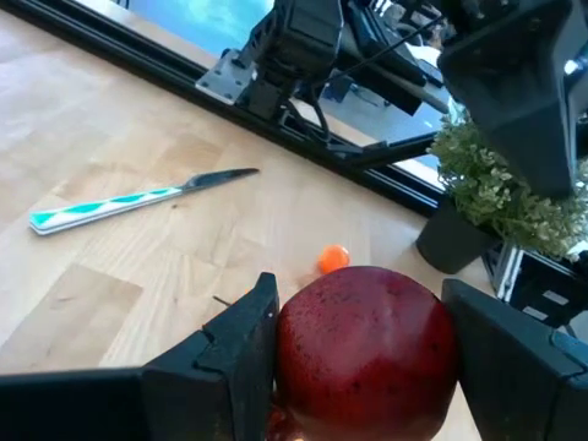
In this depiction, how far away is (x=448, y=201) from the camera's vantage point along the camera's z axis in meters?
0.427

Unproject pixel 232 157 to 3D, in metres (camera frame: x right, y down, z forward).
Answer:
(-0.068, -0.070, 0.450)

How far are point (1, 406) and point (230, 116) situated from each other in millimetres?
489

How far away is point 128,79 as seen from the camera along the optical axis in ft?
1.560

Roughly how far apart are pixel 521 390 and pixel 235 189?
36.1 cm

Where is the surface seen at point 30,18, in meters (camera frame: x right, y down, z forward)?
(-0.295, -0.226, 0.470)

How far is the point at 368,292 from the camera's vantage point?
0.292 feet

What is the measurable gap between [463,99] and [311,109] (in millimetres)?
439

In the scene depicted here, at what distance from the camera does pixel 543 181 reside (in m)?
0.152

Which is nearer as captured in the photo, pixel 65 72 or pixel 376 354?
pixel 376 354

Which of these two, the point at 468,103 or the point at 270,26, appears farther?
the point at 270,26

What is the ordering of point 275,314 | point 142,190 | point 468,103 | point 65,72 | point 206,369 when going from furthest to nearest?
point 65,72, point 142,190, point 468,103, point 275,314, point 206,369

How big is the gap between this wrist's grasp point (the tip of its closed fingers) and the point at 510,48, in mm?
135

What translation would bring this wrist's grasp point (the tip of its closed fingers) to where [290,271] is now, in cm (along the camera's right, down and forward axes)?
(-2.1, 2.5, 24.9)

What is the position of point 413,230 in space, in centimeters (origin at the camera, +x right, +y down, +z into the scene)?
(15.6, 1.4, 50.6)

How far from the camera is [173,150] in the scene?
16.29 inches

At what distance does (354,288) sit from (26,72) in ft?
1.446

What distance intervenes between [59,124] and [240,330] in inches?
14.56

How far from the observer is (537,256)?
57.8 centimetres

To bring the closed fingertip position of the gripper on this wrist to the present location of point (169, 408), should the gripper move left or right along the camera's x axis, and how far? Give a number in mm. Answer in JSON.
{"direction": "left", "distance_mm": 34}

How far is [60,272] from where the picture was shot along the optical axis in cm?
26.6

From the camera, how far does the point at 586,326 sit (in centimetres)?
233.9

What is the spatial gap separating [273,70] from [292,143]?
0.299ft

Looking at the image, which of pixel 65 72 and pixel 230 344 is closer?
pixel 230 344

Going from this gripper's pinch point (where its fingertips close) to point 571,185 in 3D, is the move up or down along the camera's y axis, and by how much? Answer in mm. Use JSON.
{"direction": "up", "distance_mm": 34}

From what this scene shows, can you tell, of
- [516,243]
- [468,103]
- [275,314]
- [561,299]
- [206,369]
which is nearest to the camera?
[206,369]

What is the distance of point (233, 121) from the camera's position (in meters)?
0.504
